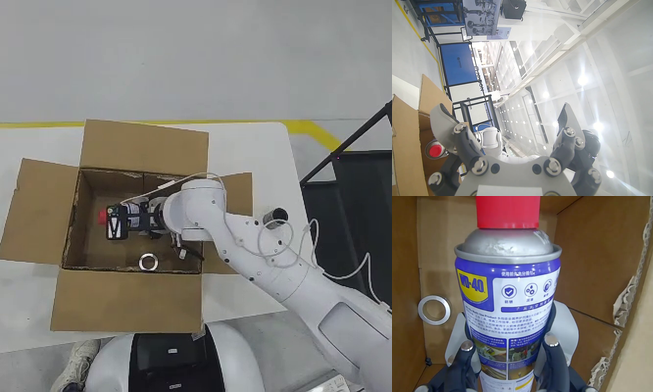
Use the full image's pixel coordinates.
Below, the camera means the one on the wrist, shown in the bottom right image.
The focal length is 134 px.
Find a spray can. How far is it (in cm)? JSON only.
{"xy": [507, 282], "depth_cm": 6.2}
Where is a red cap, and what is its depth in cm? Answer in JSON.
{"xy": [507, 199], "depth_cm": 5.6}
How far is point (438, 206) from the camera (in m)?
0.185
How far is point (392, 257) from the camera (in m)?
0.140
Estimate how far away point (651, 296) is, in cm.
10.0
